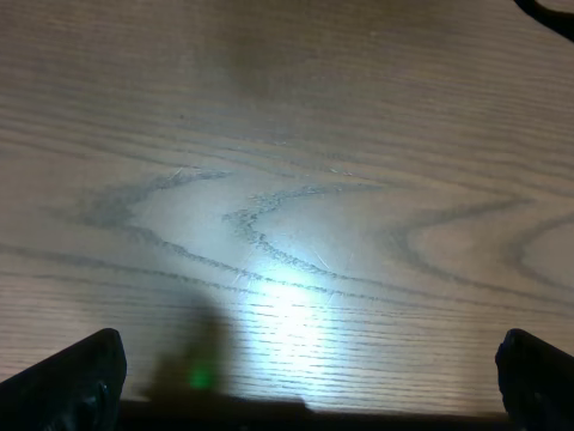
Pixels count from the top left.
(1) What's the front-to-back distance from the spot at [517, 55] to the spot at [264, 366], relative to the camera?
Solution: 2.3 inches
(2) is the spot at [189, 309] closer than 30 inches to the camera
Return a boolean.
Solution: true
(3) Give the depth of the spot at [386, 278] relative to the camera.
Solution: 11.6 inches
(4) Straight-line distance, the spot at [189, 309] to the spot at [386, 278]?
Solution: 5.9 inches
